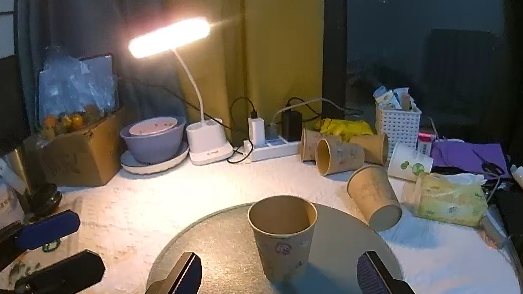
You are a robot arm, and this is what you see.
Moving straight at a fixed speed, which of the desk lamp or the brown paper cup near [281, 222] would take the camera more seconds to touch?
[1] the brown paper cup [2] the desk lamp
2
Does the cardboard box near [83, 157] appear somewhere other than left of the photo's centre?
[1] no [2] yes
1
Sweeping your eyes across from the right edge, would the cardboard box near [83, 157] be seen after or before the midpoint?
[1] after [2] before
1
